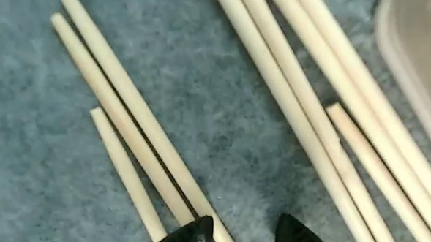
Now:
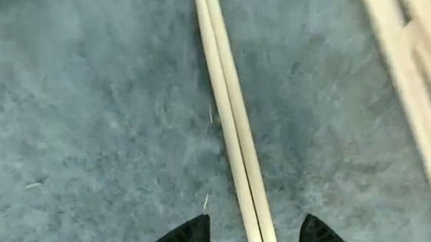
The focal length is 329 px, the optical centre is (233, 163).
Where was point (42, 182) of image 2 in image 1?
out of view
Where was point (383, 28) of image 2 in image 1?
[299, 120]
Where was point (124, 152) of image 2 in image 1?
out of view
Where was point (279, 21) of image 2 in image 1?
[171, 132]
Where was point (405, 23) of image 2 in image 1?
[328, 102]
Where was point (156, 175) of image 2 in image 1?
out of view
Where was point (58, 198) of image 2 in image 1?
out of view
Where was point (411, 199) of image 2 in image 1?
out of view
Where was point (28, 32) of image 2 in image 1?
out of view
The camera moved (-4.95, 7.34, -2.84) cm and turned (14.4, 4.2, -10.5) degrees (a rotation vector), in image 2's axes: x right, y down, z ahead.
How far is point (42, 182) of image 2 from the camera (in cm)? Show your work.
Same point in image 1: out of view, so can't triangulate
Depth ~ 13.6 cm
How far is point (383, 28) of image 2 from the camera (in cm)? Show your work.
Same point in image 1: (299, 120)
Lens distortion: small
With the camera's turn undone = (299, 120) rotated by (-14.4, -4.2, 10.5) degrees = (273, 213)
Shift in y = 213 - 28 = 185 px
Pixels from centre = 213 - 163 = 50 px
Depth = (focal length * move down - pixels from centre * move ahead) / shift = (329 * 7.34 - 50 * (-2.84)) / 185 = (2414.86 - (-142)) / 185 = 2556.86 / 185 = 13.8 cm
